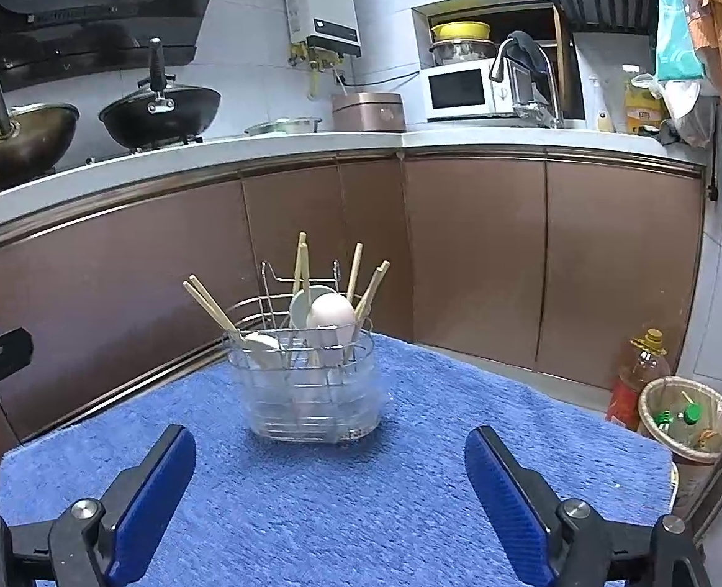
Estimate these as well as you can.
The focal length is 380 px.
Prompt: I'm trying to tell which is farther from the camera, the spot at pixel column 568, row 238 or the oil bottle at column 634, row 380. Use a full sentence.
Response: Of the spot at pixel column 568, row 238 and the oil bottle at column 634, row 380, the more remote from the camera is the spot at pixel column 568, row 238.

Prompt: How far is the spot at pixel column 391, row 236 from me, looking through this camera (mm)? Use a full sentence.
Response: In this image, the depth of the spot at pixel column 391, row 236 is roughly 1151 mm.

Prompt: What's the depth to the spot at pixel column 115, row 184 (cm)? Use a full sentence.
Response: In this image, the depth of the spot at pixel column 115, row 184 is roughly 49.7 cm.

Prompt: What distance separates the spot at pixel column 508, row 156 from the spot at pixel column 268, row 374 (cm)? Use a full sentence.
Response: The direct distance between the spot at pixel column 508, row 156 and the spot at pixel column 268, row 374 works out to 89.5 cm.

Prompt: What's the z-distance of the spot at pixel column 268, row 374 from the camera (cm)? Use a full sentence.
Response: Relative to the camera, the spot at pixel column 268, row 374 sits at a depth of 33.5 cm.

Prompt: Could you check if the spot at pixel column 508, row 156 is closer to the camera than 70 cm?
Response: no

